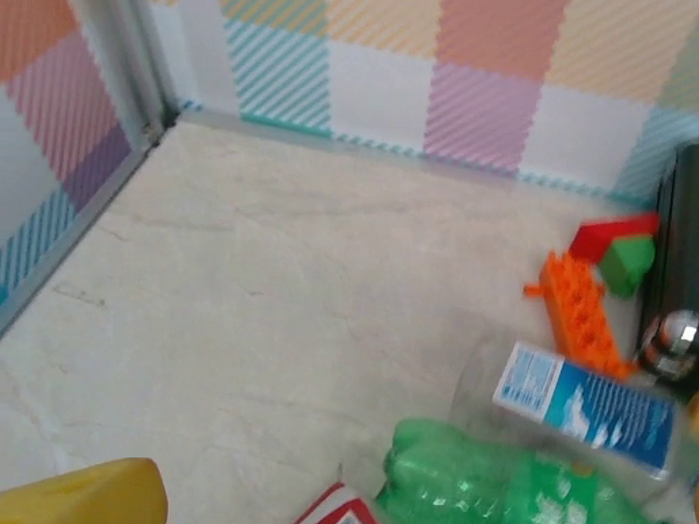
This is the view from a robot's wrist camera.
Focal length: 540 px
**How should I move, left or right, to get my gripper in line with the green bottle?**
right

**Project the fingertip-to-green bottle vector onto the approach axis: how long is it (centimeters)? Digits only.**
9.9

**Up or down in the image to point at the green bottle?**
down

